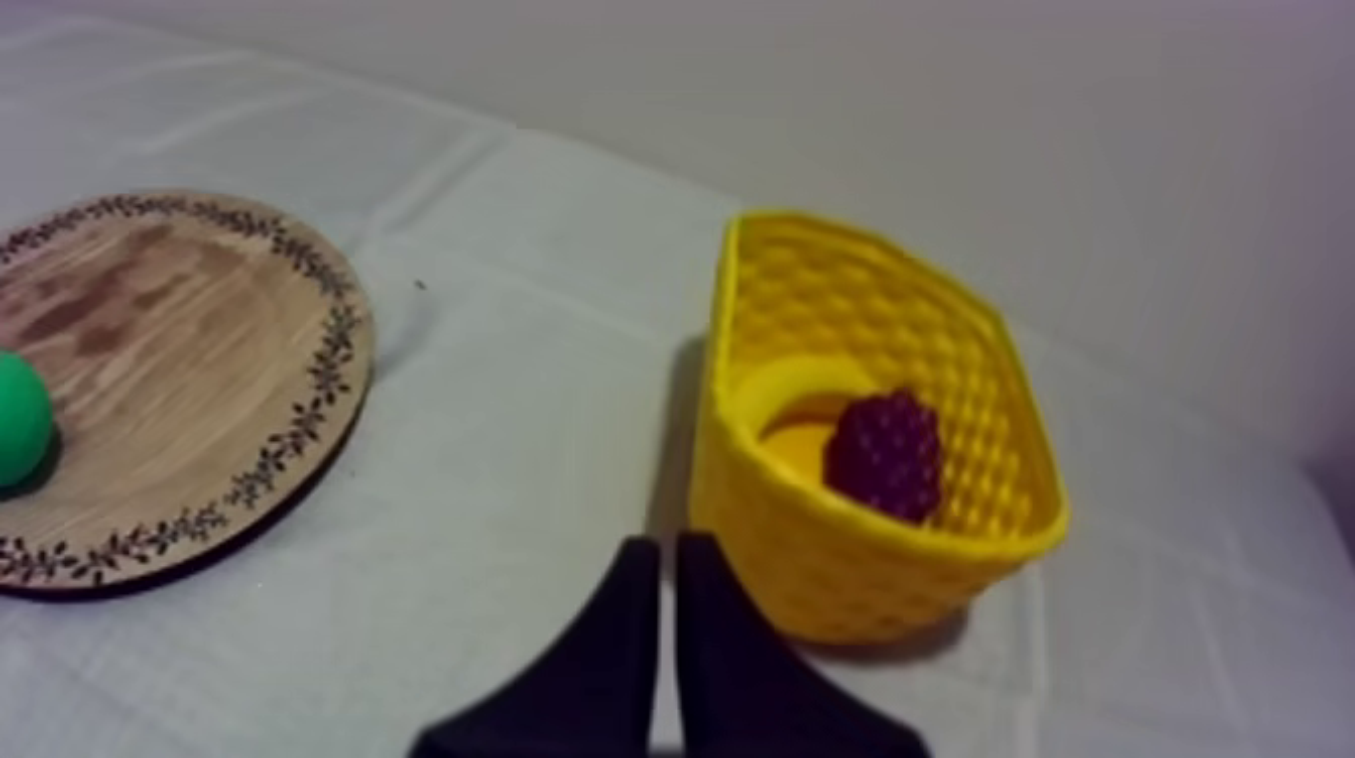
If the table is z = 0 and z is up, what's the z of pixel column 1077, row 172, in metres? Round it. It's 0.14m up.
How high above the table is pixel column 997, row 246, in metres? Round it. It's 0.05m up.
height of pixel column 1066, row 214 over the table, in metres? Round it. It's 0.11m up.
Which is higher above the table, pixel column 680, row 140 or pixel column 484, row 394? Pixel column 680, row 140 is higher.
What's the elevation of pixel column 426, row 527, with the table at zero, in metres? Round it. It's 0.00m up.
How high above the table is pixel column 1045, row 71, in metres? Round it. It's 0.21m up.
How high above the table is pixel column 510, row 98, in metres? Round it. It's 0.02m up.
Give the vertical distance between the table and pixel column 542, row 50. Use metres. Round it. It's 0.07m up.
